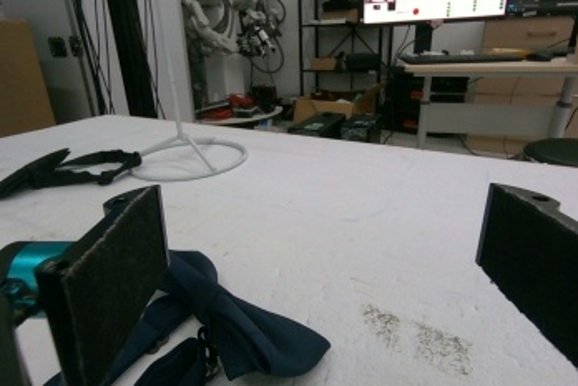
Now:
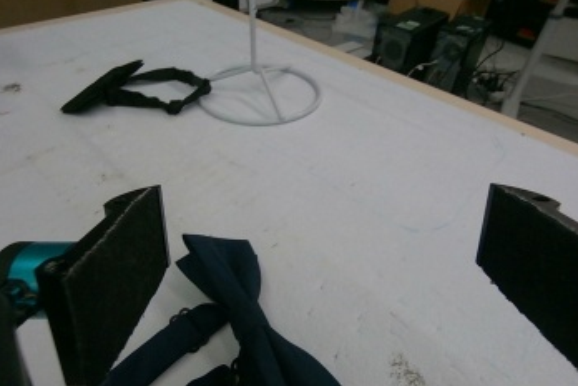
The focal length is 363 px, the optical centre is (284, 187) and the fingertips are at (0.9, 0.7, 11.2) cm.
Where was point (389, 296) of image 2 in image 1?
[346, 267]
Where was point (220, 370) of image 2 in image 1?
[187, 342]
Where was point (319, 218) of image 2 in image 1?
[265, 228]
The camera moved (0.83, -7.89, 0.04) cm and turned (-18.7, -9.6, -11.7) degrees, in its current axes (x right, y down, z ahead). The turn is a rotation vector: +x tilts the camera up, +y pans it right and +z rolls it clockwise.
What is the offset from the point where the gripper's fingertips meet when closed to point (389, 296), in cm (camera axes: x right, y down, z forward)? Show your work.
In image 1: (346, 267)
Lens distortion: small
Without the rotation = (346, 267) rotated by (18.7, 9.6, 11.7) degrees = (403, 166)
Parallax in y = 166 − 296 = -130 px
Pixels from centre = 166 − 187 = -21 px
Depth = (focal length × move down − pixels from centre × move ahead) ÷ parallax = (363 × (-7.89) − (-21) × 0.04) ÷ (-130) = (-2864.07 − (-0.84)) ÷ (-130) = -2863.23 ÷ (-130) = 22.0 cm
Right of the camera = (x − centre x) × depth ÷ focal length = (389 − 284) × 22.0 ÷ 363 = 6.4 cm
Down from the camera = (y − centre y) × depth ÷ focal length = (296 − 187) × 22.0 ÷ 363 = 6.6 cm
From the fingertips = (right, down, depth) − fingertips = (6.4, 6.6, 22.0) − (0.9, 0.7, 11.2) = (5.5, 5.9, 10.8) cm
Between the fingers? no
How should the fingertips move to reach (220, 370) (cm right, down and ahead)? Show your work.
In image 1: (187, 342)
Lens distortion: small
Without the rotation = (187, 342) rotated by (18.7, 9.6, 11.7) degrees = (240, 199)
Parallax in y = 199 − 370 = -171 px
Pixels from centre = 199 − 187 = 12 px
Depth = (focal length × move down − pixels from centre × move ahead) ÷ parallax = (363 × (-7.89) − 12 × 0.04) ÷ (-171) = (-2864.07 − 0.48) ÷ (-171) = -2864.55 ÷ (-171) = 16.8 cm
Right of the camera = (x − centre x) × depth ÷ focal length = (220 − 284) × 16.8 ÷ 363 = -3.0 cm
Down from the camera = (y − centre y) × depth ÷ focal length = (370 − 187) × 16.8 ÷ 363 = 8.5 cm
From the fingertips = (right, down, depth) − fingertips = (-3.0, 8.5, 16.8) − (0.9, 0.7, 11.2) = (-3.9, 7.8, 5.6) cm
Between the fingers? no
